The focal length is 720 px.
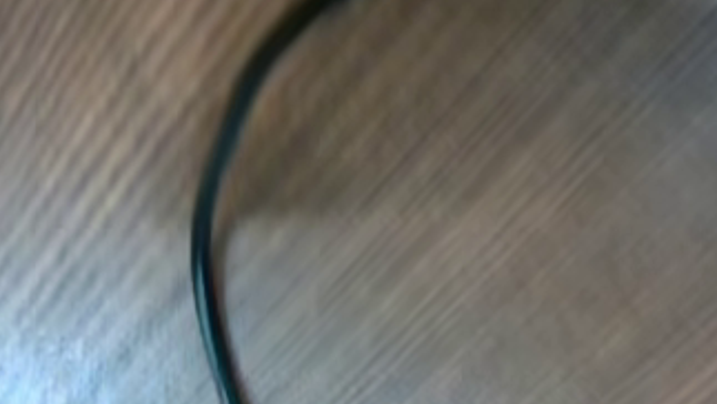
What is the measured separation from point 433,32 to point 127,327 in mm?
81

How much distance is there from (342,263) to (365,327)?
0.014 metres

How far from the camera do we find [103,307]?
0.139 metres

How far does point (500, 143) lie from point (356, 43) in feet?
0.100

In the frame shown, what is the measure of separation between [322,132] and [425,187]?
0.021 metres

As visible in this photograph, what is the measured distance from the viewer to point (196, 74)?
126 millimetres

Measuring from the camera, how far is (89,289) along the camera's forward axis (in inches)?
5.43

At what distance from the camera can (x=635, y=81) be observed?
0.123m

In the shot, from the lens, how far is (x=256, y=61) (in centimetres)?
12.5

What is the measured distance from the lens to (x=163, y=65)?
12.6 centimetres

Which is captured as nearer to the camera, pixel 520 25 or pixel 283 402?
pixel 520 25

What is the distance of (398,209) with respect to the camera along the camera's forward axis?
0.429 ft

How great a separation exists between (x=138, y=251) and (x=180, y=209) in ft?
0.041

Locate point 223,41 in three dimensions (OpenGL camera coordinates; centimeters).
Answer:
(-2.4, 2.8, -12.4)

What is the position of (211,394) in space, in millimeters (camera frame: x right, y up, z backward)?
(-29, -38, -143)

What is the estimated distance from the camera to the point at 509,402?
140 millimetres

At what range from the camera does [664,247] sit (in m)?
0.131

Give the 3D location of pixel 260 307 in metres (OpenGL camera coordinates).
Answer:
(-0.019, -0.020, -0.137)
